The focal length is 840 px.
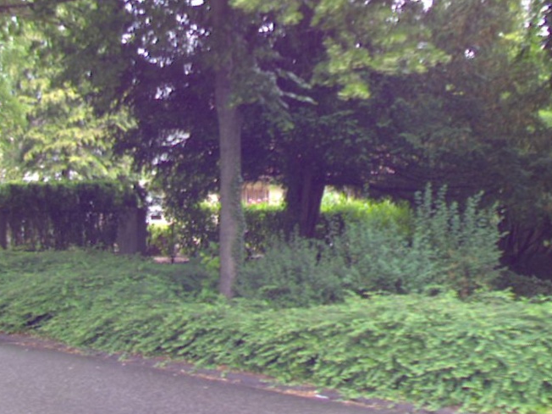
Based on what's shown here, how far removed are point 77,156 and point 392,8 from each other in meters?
18.4

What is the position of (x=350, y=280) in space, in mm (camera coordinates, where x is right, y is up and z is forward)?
(781, -768, 9164)

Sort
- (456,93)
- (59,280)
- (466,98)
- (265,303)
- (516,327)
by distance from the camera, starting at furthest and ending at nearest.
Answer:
(456,93)
(466,98)
(59,280)
(265,303)
(516,327)

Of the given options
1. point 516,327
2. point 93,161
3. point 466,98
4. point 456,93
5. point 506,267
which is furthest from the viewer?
point 93,161

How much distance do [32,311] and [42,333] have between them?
30 centimetres

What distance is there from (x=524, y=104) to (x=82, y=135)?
47.9 feet

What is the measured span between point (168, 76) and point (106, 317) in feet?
19.3

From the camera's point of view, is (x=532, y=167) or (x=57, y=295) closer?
(x=57, y=295)

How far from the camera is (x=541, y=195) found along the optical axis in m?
14.8

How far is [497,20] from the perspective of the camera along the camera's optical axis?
14255 millimetres

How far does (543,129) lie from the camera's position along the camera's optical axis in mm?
13707

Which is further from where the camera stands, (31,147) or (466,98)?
(31,147)

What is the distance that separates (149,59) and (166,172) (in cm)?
295

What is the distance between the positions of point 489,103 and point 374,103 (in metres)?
2.11

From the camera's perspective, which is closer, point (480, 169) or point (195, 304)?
point (195, 304)

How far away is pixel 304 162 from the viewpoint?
1517 cm

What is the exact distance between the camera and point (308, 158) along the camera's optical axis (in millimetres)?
14941

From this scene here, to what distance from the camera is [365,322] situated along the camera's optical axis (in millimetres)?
7739

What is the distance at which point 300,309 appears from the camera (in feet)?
27.7

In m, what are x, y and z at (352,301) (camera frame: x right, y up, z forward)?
(0.75, -0.91, 8.48)

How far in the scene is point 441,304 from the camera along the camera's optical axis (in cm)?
814

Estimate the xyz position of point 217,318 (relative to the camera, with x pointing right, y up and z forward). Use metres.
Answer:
(-0.61, -1.11, 8.63)

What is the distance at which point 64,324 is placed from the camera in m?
9.91
